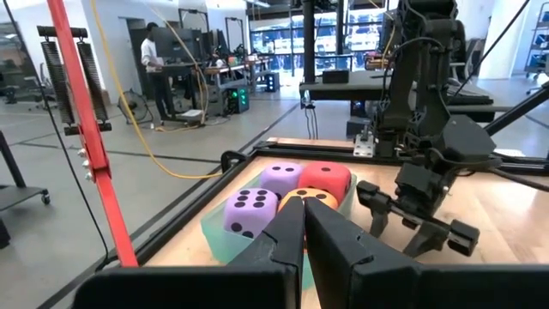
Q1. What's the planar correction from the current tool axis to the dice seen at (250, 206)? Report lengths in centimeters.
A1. Aligning the claw with the dice seen at (250, 206) in the gripper's frame takes 4.9 centimeters to the left and 15.3 centimeters down.

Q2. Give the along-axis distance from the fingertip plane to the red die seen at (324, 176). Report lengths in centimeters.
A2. The red die seen at (324, 176): 31.7 centimeters.

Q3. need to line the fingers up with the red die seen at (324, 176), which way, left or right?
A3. It's right for the red die seen at (324, 176).

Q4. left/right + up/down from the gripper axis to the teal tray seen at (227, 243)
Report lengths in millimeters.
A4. Move 80 millimeters to the left and 192 millimeters down.

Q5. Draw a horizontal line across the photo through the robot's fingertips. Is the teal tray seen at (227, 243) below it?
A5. Yes.

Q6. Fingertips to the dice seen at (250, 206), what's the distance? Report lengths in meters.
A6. It's 0.309 meters.

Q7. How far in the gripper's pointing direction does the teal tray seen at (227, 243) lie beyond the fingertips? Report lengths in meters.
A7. The teal tray seen at (227, 243): 0.230 meters.

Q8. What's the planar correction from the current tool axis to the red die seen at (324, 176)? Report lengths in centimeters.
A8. In the end effector's frame, pointing the fingers straight at the red die seen at (324, 176) calls for a shift of 6.6 centimeters to the right and 12.8 centimeters down.

